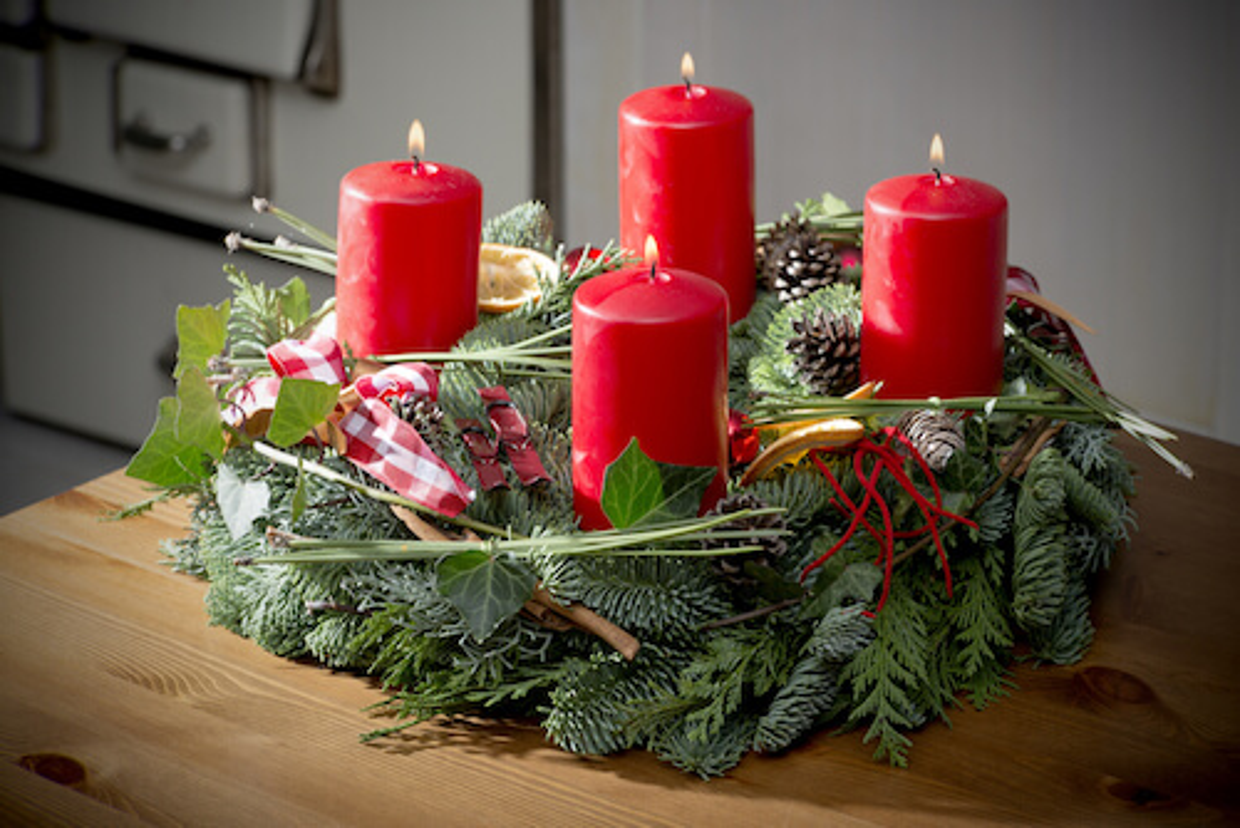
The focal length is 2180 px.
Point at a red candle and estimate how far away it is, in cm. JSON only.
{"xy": [648, 378], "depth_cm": 91.7}
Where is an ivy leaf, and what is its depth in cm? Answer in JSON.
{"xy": [651, 489], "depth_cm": 90.6}
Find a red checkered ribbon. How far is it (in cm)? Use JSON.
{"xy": [403, 459], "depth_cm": 92.4}
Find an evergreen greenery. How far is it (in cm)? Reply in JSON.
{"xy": [665, 593], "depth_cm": 91.0}
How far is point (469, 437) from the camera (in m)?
0.953
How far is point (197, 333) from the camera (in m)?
1.013
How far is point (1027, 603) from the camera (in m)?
0.942
